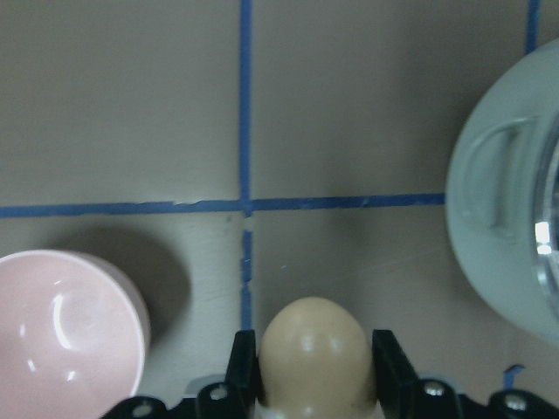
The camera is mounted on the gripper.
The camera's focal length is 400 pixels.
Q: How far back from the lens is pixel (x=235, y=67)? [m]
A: 0.345 m.
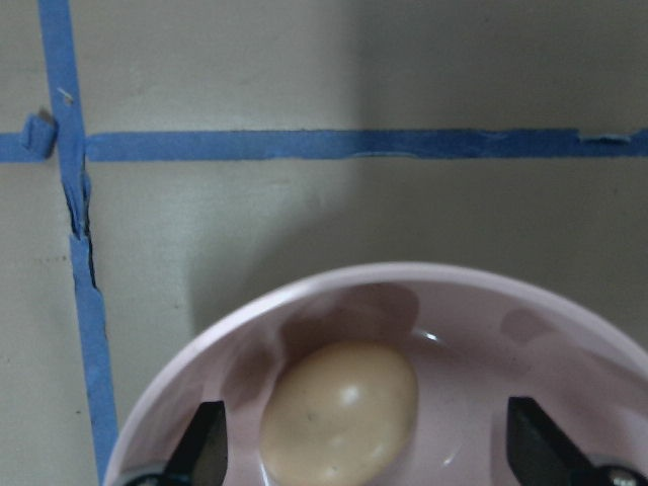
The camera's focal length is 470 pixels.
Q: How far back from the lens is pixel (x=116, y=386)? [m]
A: 0.179 m.
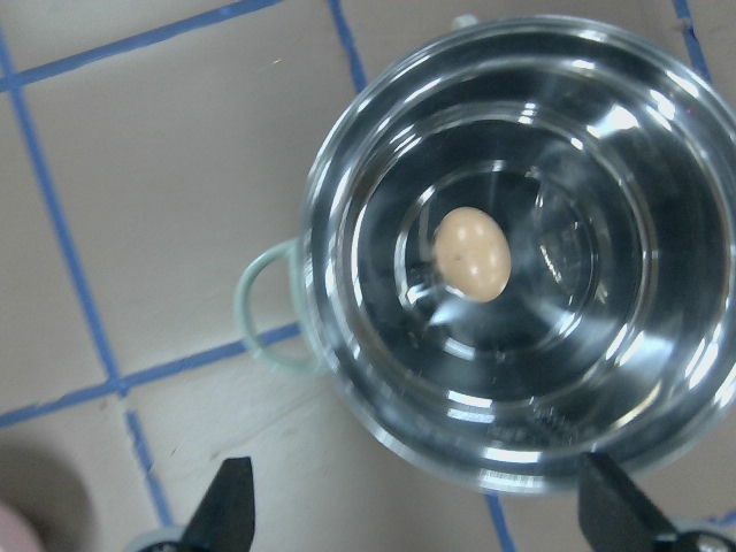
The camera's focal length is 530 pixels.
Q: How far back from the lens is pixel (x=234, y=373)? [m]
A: 0.394 m.
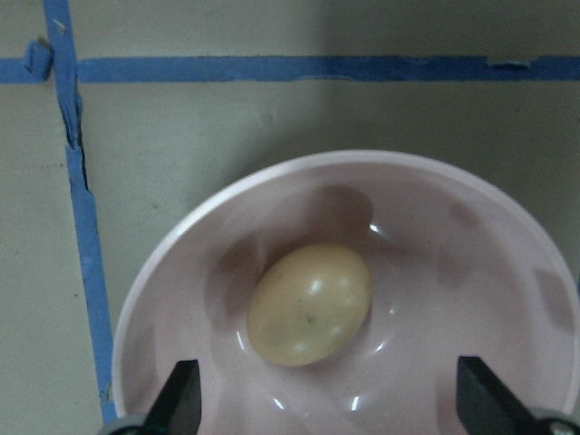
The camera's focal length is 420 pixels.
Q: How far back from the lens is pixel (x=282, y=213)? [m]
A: 0.177 m.
